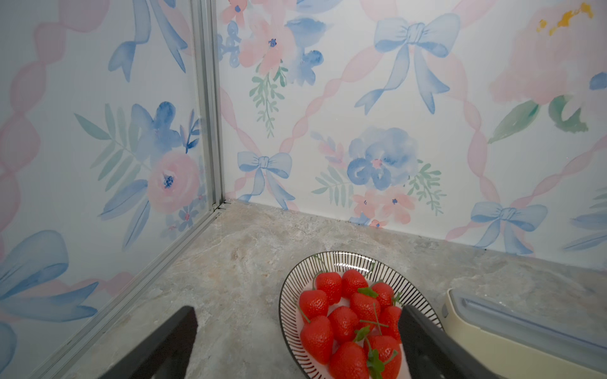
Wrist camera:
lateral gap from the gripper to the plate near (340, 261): right: 6.7 cm
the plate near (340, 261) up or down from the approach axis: down
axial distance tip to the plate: 19.9 cm
